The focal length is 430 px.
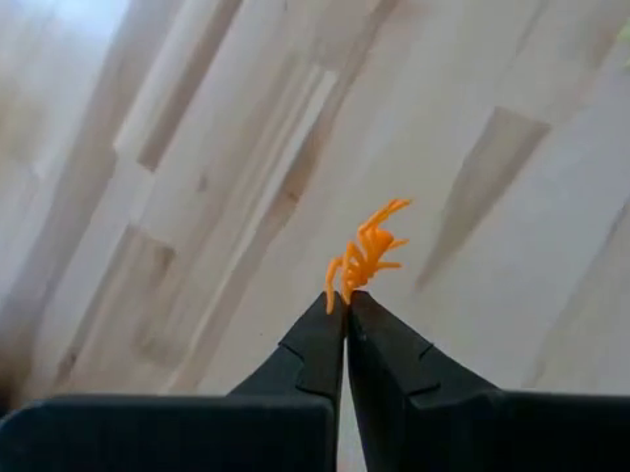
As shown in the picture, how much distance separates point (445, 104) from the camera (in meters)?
0.25

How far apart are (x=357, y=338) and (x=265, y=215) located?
0.20 meters

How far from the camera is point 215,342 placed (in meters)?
0.27

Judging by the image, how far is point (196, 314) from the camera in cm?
28.0

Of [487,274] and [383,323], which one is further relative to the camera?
[487,274]

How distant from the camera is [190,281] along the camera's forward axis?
11.12 inches

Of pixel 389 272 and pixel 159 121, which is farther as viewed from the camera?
pixel 159 121

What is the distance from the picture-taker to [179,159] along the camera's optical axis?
292 millimetres

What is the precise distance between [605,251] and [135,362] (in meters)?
0.29

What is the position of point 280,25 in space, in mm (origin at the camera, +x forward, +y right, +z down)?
(281, -23, -139)

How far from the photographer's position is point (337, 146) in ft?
0.87

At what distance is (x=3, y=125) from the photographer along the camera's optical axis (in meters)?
0.34

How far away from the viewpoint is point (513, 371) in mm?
230

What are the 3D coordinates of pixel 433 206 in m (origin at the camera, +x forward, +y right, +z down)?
(0.247, 0.068, -0.017)

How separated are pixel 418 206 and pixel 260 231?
0.324 ft

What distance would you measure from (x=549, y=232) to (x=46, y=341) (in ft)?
1.13

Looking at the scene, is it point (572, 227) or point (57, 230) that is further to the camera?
point (57, 230)
